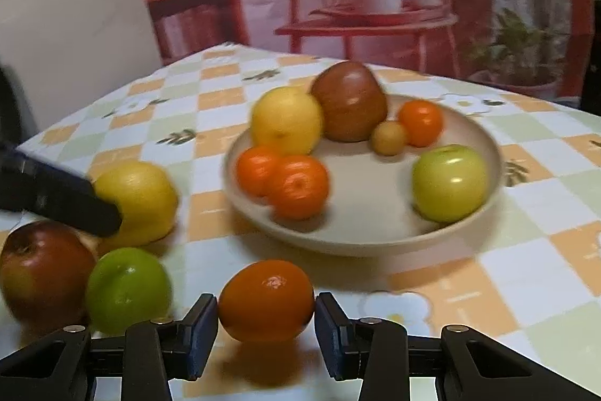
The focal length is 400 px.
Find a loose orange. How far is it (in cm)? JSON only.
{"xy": [266, 299], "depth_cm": 13.6}
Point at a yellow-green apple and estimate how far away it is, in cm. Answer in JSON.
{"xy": [450, 182], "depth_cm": 20.1}
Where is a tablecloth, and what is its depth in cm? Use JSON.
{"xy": [567, 264], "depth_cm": 18.1}
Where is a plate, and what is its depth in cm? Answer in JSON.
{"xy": [495, 163], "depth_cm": 23.3}
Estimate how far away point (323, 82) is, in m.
0.294
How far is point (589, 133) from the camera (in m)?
0.286
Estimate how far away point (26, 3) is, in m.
0.976
